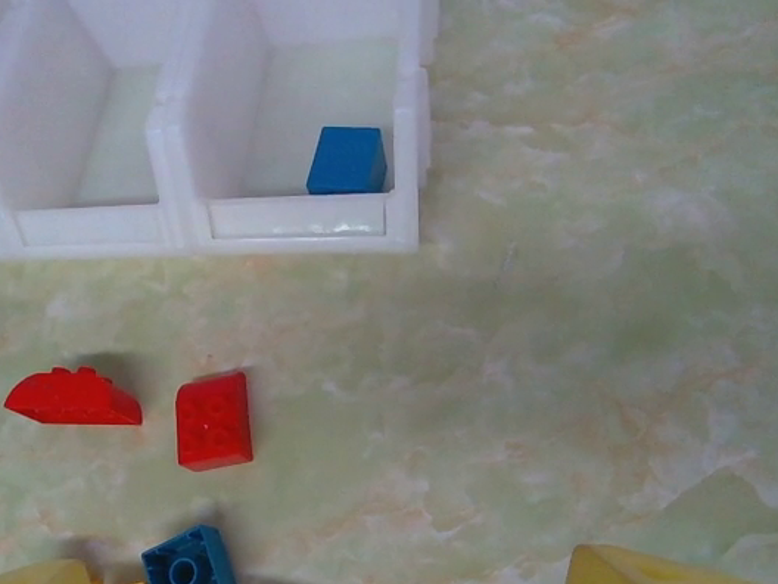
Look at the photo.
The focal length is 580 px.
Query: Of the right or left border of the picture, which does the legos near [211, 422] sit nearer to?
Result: Left
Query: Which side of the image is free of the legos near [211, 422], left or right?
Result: Right
